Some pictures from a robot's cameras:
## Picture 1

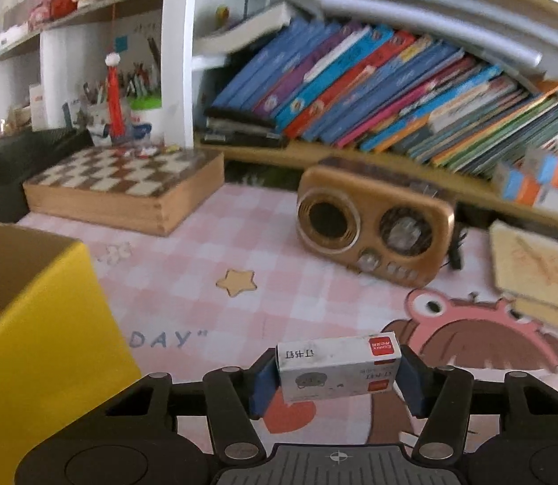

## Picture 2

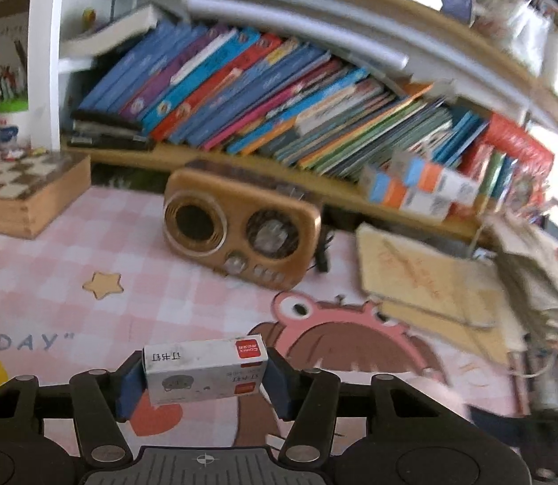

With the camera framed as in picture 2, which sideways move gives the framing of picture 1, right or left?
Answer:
Left
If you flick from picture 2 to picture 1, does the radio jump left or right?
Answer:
Right
